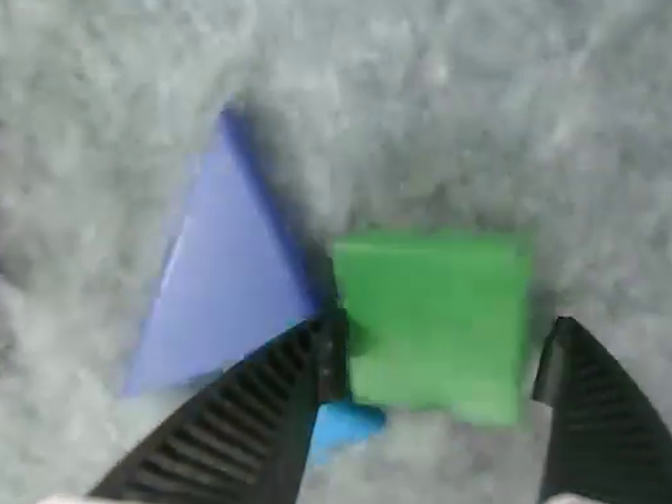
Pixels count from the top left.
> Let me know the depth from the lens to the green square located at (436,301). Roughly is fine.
about 4 inches
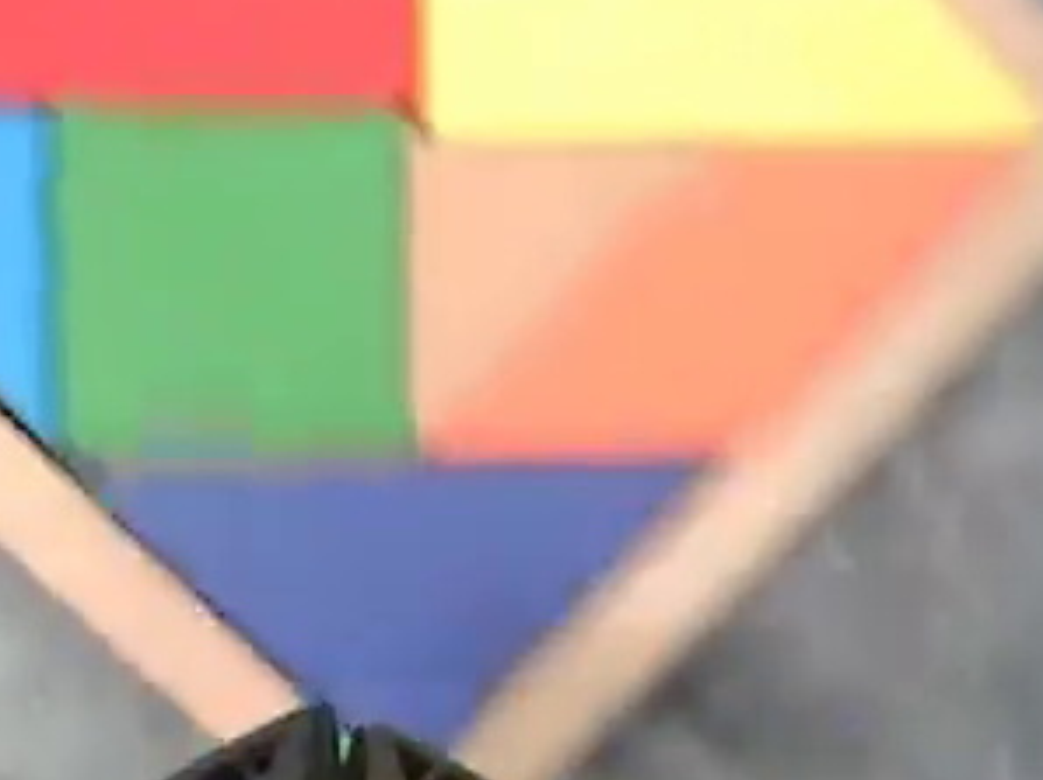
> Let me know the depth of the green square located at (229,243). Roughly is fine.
about 6 inches
